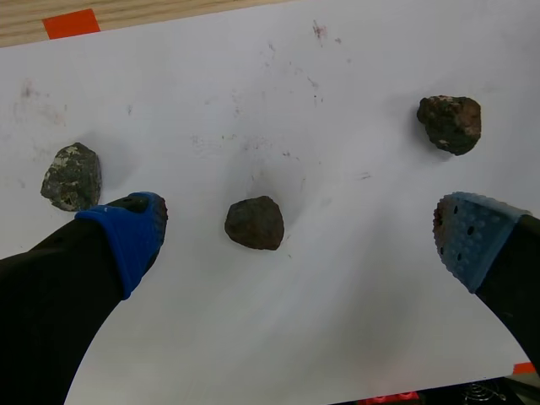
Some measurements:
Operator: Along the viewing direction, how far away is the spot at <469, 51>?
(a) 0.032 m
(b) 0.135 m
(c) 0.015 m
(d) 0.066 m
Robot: (b) 0.135 m
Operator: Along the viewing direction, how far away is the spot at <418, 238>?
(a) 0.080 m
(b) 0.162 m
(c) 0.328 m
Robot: (b) 0.162 m
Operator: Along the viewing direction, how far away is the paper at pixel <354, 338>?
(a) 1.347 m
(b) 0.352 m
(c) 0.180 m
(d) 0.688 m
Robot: (c) 0.180 m
